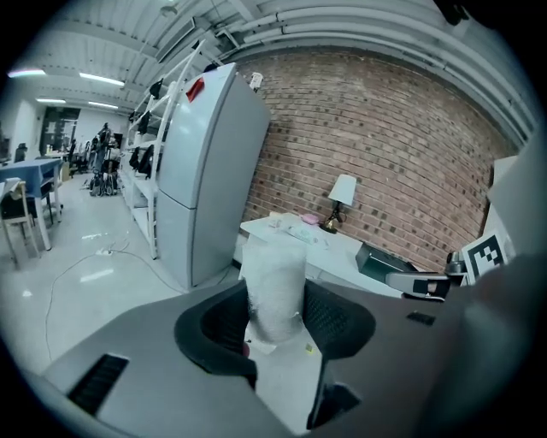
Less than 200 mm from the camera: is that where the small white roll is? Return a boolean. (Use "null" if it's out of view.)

True

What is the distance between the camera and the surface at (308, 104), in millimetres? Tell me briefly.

Roughly 898 mm.

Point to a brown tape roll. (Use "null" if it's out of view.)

null

